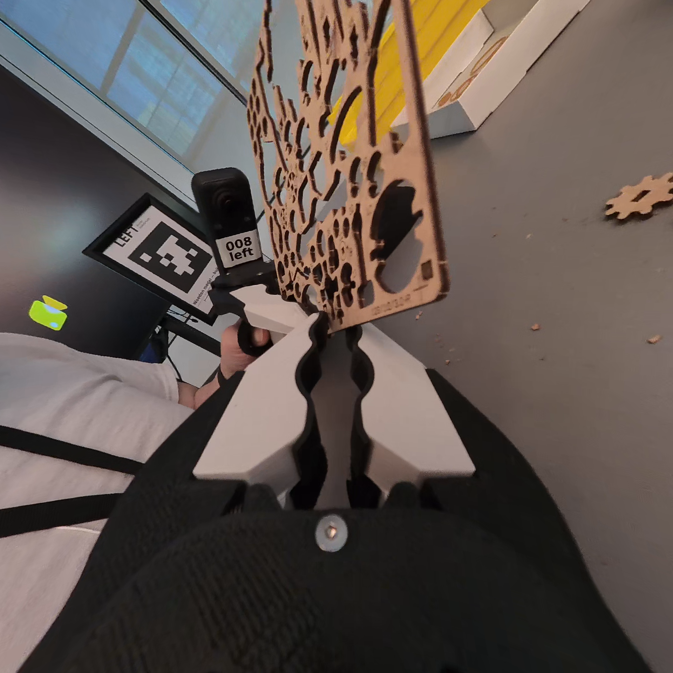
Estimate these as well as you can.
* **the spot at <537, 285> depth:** 14 cm.
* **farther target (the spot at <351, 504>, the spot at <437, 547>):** The spot at <351, 504>.
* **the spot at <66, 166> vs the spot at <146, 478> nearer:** The spot at <146, 478>.
